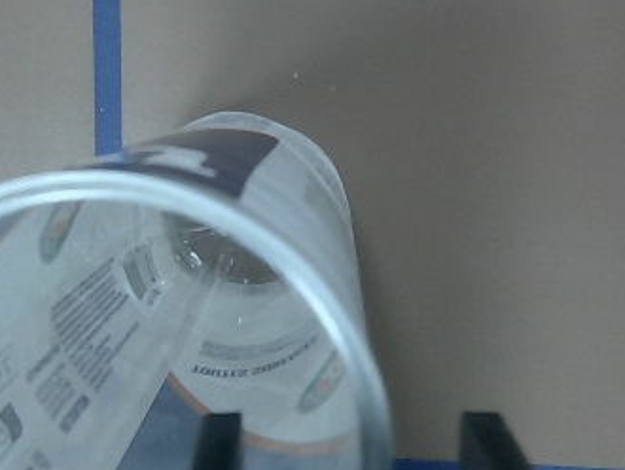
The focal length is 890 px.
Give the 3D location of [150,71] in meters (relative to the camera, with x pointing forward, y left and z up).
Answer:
(0.313, 0.057, 0.058)

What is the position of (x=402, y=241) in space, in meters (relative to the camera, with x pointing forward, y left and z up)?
(0.322, -0.032, -0.002)

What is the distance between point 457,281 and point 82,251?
0.523 ft

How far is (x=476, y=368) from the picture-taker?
330 millimetres

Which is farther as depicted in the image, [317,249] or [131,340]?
[131,340]

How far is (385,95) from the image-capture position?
31.3 centimetres

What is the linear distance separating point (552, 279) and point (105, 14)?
7.29 inches

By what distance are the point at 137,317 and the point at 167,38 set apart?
4.50 inches

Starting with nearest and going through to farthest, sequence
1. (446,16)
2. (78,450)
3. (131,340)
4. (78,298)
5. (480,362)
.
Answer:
(78,450), (78,298), (131,340), (446,16), (480,362)

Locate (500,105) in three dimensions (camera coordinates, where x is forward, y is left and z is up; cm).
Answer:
(31.3, -6.6, 4.5)

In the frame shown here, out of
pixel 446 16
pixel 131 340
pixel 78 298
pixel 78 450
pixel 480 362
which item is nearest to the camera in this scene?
pixel 78 450

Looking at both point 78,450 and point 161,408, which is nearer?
point 78,450

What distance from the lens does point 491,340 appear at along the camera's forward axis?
12.92 inches

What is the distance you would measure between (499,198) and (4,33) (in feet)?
0.606

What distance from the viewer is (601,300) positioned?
32.5 centimetres

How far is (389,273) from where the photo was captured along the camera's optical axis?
0.324 metres

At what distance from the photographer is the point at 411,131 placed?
31.5 cm

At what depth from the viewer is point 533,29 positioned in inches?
12.12

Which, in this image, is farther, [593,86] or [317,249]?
[593,86]

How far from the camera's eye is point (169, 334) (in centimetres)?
25.4

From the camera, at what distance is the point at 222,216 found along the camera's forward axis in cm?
11.8

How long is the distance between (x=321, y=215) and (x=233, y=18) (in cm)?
14.6

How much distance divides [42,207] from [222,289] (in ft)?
0.494
